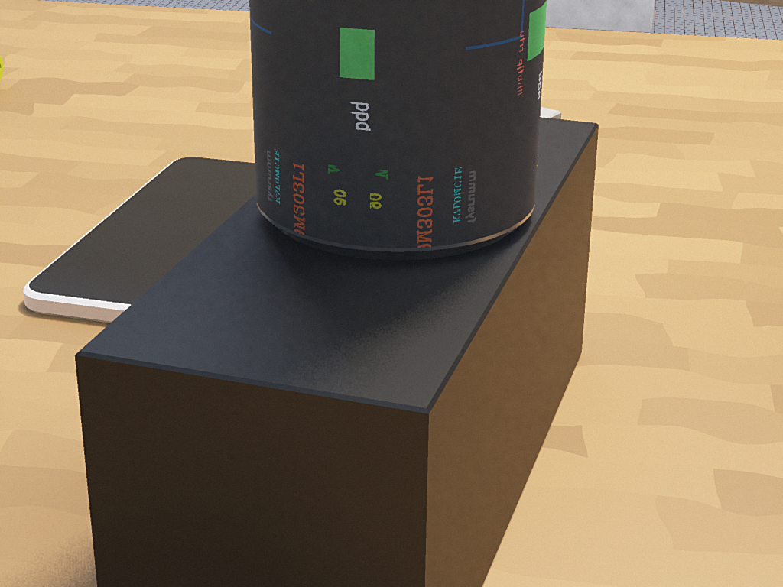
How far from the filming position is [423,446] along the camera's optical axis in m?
0.286

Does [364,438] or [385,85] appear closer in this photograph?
[364,438]

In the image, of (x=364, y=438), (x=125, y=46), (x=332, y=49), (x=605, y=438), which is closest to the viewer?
(x=364, y=438)

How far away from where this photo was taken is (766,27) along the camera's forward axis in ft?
10.751

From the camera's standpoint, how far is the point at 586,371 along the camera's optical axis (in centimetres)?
47.2

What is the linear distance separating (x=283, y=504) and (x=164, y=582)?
41mm

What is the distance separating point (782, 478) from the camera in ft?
1.356

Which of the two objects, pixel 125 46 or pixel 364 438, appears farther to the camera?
pixel 125 46

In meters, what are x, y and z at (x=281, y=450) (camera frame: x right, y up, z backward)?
(-0.023, -0.033, -0.297)

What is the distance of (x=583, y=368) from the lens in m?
0.473

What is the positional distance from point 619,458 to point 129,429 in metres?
0.171

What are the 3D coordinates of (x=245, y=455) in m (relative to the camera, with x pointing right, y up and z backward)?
(-0.031, -0.034, -0.300)

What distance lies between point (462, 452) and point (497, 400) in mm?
33

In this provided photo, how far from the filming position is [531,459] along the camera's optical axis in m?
0.411

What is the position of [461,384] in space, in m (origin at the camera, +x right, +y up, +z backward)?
(0.015, -0.020, -0.307)

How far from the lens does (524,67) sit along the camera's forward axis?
1.116 feet

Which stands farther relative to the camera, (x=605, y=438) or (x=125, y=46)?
(x=125, y=46)

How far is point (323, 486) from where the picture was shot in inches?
11.71

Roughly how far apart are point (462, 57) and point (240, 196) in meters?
0.277

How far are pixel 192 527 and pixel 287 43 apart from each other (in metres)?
0.114

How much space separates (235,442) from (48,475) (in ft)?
0.431

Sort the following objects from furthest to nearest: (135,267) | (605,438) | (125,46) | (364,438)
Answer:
1. (125,46)
2. (135,267)
3. (605,438)
4. (364,438)

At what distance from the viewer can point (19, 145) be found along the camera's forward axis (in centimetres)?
67.0
